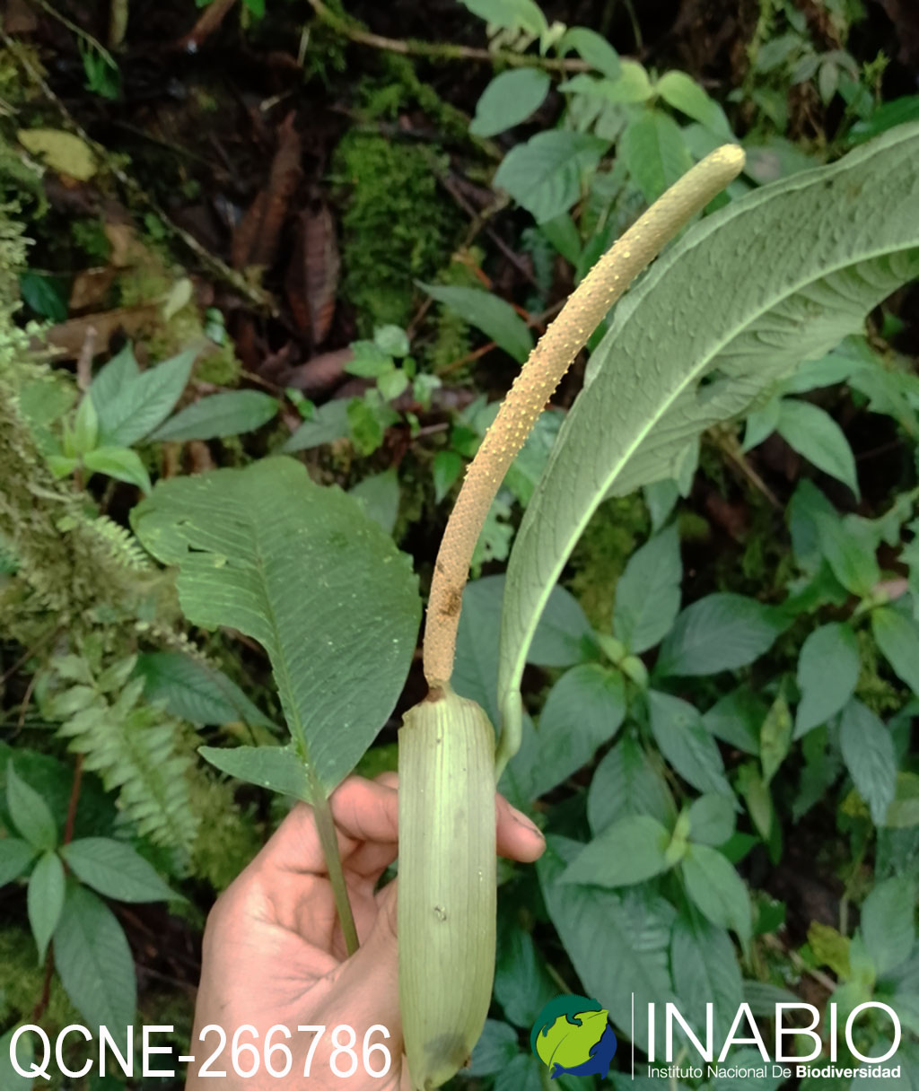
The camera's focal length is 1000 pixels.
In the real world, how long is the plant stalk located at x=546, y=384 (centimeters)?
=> 16.2 cm.
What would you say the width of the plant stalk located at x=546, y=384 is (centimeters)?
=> 1.0 cm.
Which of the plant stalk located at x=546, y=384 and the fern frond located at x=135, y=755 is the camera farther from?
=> The fern frond.
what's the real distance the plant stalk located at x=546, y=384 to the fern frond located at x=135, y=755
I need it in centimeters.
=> 25.0 cm.
